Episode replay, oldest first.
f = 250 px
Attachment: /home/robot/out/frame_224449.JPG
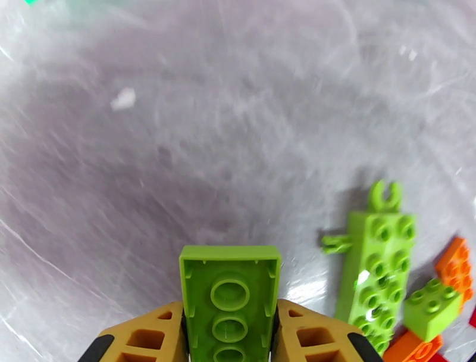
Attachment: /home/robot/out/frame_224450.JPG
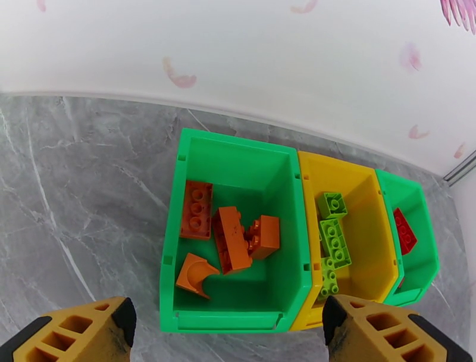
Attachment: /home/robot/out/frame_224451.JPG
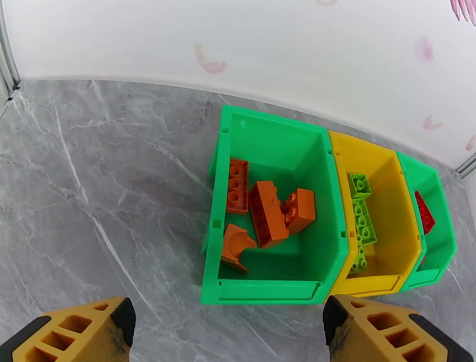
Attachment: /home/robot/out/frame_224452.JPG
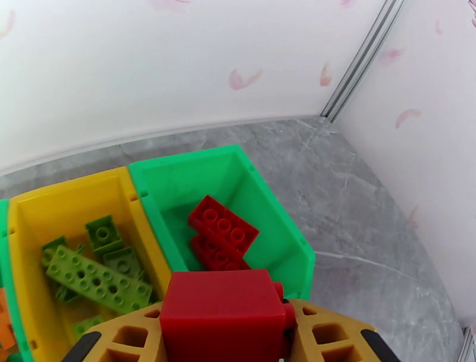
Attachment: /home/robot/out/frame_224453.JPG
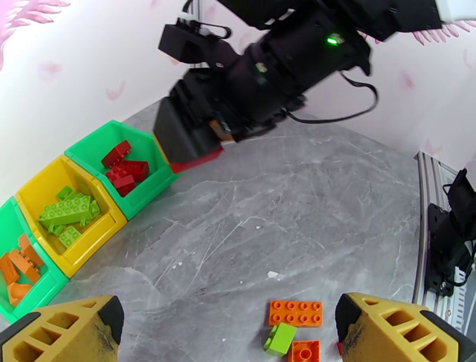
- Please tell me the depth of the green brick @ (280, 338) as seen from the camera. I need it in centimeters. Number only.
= 21.5
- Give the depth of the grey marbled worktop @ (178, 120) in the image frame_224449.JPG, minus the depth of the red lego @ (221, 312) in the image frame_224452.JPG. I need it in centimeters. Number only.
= 4.2
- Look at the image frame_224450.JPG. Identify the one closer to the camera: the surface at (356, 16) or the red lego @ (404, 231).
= surface at (356, 16)
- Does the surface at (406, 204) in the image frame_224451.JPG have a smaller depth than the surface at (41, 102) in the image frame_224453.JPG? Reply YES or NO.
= YES
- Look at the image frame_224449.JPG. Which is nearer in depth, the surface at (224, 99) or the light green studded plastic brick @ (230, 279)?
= light green studded plastic brick @ (230, 279)
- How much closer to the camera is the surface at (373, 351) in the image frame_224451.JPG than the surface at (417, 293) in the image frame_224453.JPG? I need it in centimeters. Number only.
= 20.6
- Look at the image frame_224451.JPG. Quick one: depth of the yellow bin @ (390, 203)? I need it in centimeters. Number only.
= 27.3
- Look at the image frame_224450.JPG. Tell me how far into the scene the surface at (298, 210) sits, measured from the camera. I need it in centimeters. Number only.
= 21.8
